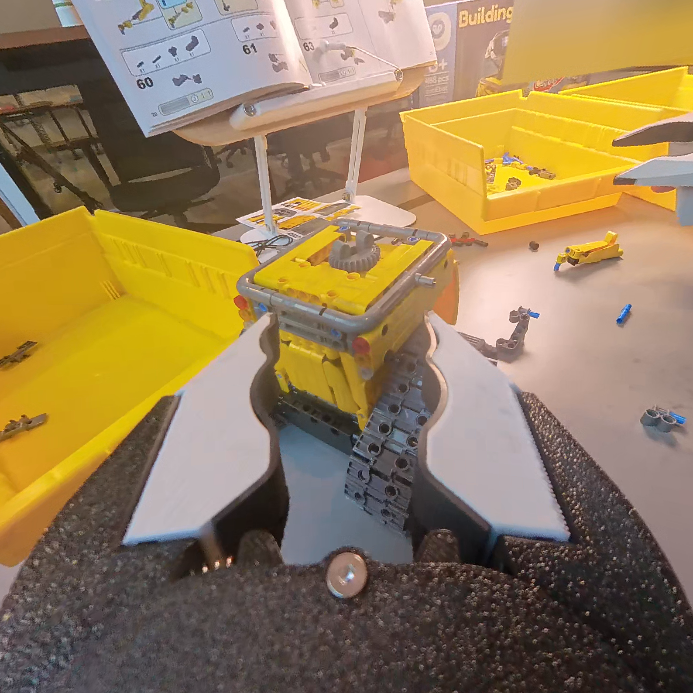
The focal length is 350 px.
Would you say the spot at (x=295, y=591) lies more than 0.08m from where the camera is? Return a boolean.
False

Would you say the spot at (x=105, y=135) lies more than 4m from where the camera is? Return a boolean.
False

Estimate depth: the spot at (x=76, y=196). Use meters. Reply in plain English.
I'd say 2.609m.

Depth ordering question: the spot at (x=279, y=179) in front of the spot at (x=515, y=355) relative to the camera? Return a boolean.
False

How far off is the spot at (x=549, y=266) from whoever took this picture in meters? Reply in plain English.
Looks like 0.364m.

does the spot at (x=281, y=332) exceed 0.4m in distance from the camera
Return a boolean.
False

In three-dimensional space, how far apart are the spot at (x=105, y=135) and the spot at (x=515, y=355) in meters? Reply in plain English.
Close to 2.362m.

